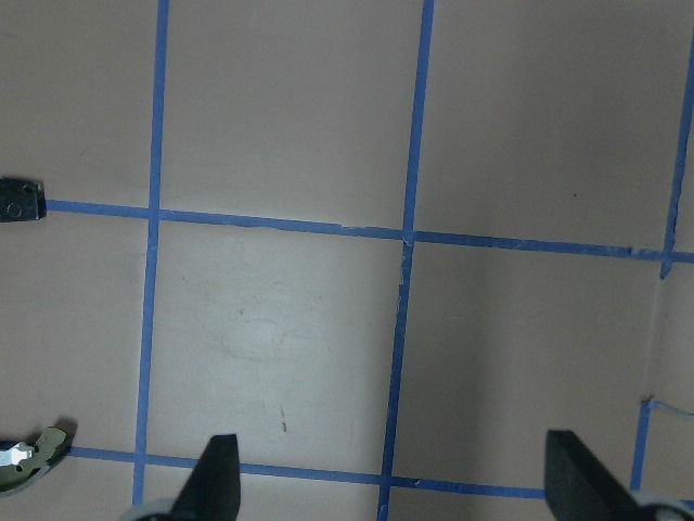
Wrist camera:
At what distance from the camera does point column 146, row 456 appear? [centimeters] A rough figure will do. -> Point column 146, row 456 sits about 49 cm away.
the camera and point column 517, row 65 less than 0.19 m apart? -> No
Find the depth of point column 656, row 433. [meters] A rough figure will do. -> Approximately 0.48 m.
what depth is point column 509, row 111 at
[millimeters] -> I'd say 457 mm.
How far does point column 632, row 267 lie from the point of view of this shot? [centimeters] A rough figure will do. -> Around 47 cm.
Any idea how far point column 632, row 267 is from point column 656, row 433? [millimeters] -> Roughly 163 mm in a straight line.
